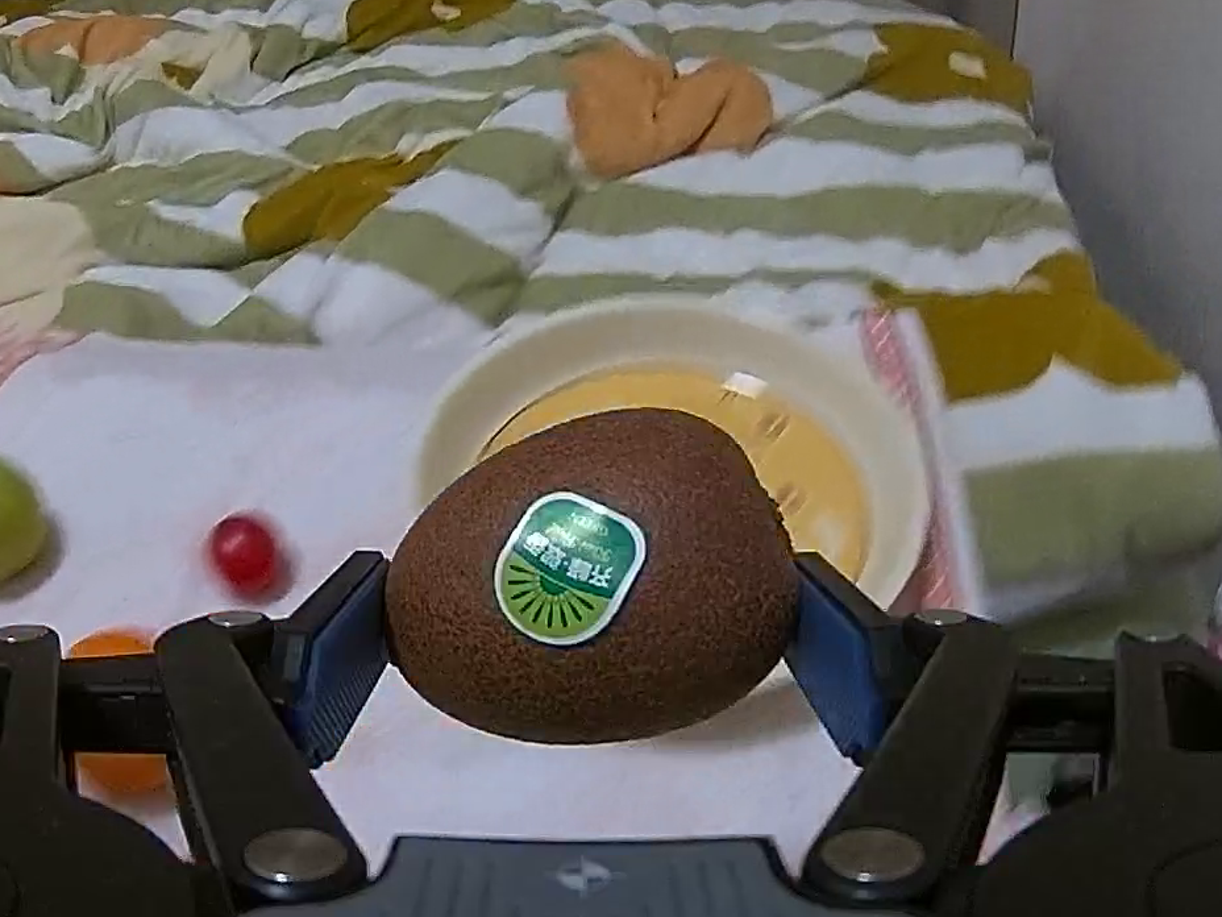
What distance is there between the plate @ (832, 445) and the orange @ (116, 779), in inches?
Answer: Straight line: 12 in.
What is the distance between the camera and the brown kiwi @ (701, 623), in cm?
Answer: About 12 cm.
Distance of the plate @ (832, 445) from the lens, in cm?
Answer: About 41 cm from the camera.
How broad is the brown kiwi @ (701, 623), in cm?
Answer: Best guess: 5 cm.
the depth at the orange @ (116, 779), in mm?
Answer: 271 mm, roughly.
